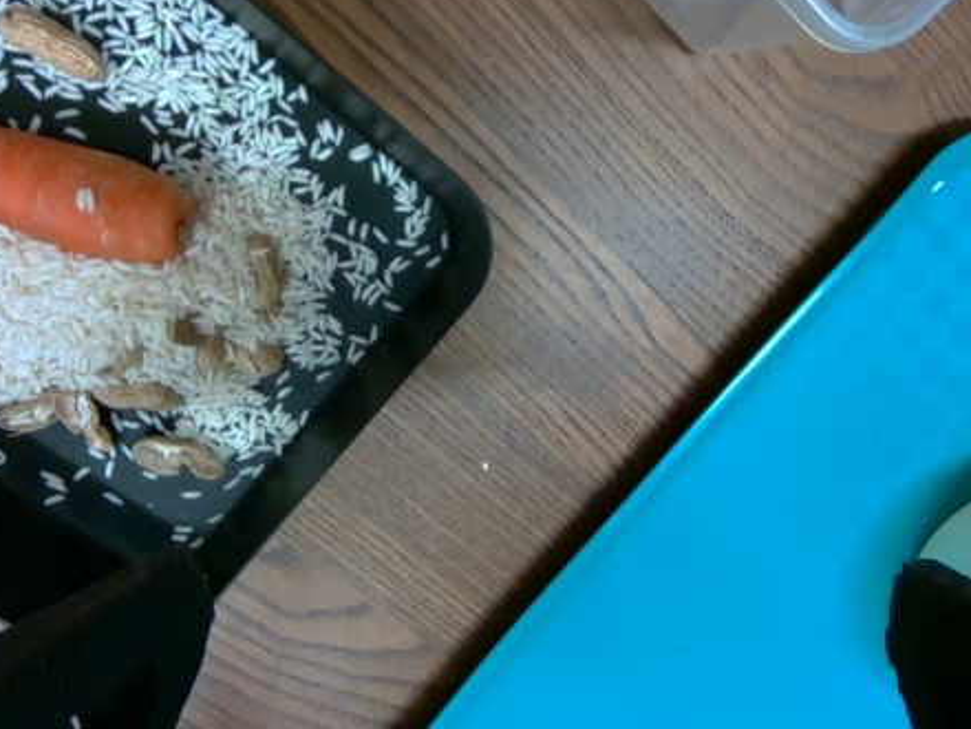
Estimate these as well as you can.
Relative to the jaws, the side-to-side position of the carrot near column 23, row 177 is fifteen centimetres to the left.
